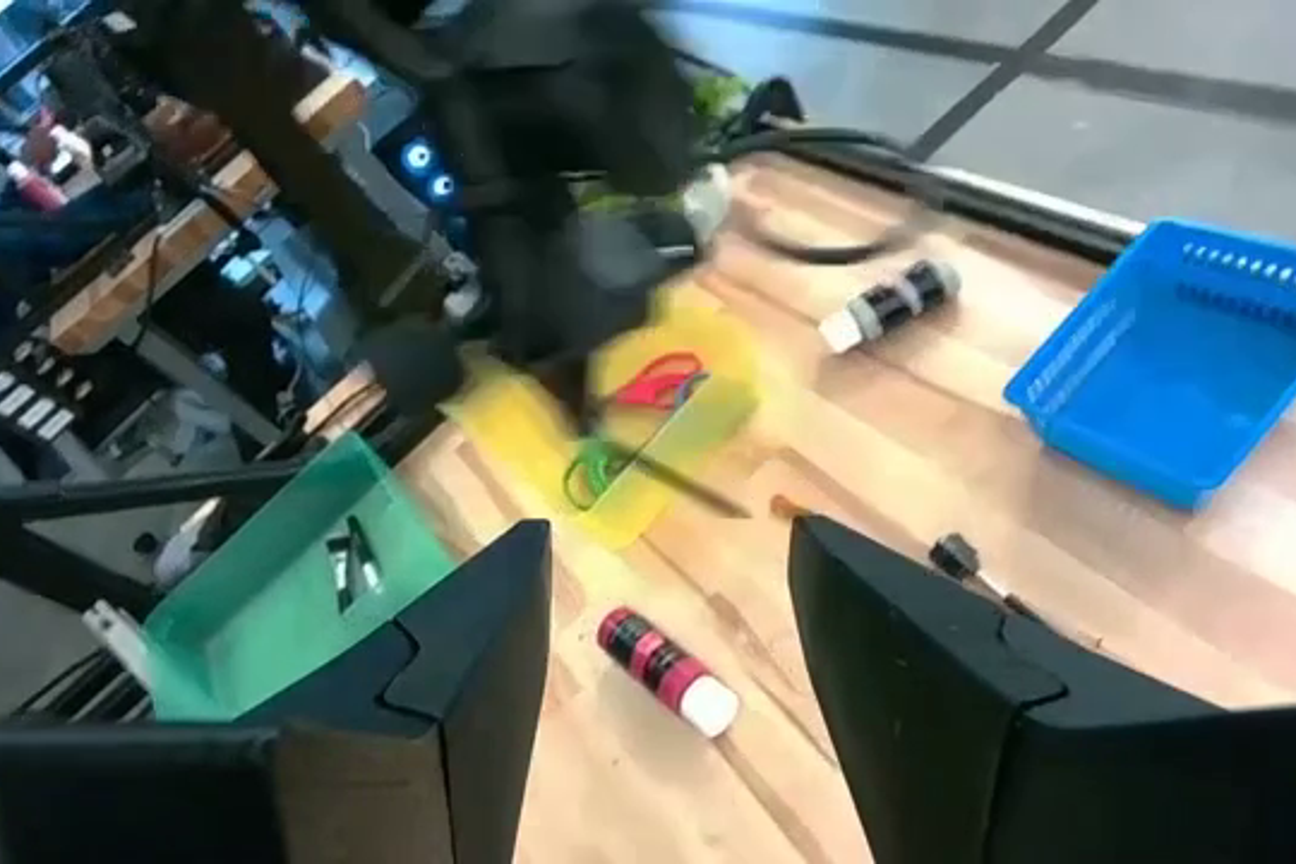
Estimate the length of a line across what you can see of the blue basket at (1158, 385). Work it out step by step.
Actual size: about 15.5 cm
Opposite edges: (1090, 463), (1276, 243)
Size in the image = sqrt((1276 - 1090)^2 + (463 - 243)^2) = 288 px
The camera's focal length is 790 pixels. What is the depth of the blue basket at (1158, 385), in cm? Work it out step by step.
Depth = focal length * actual size / size in the image = 790 * 15.5 / 288 = 42.5 cm
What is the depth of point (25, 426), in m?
1.603
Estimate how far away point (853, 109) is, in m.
2.089
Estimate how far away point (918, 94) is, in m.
1.999
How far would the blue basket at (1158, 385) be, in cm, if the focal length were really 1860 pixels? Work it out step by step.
Depth = focal length * actual size / size in the image = 1860 * 15.5 / 288 = 100.1 cm
